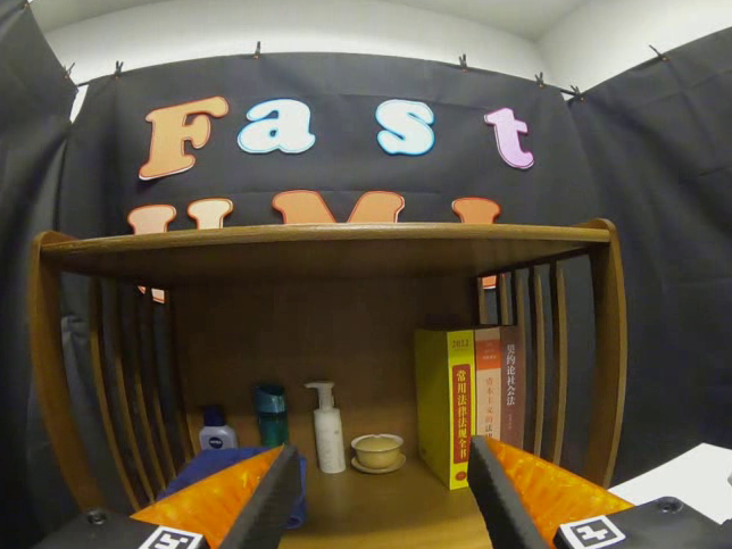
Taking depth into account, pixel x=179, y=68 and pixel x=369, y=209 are 111.4 centimeters apart.
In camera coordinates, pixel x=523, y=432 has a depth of 50.3 centimeters.
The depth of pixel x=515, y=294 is 58.7 centimeters.
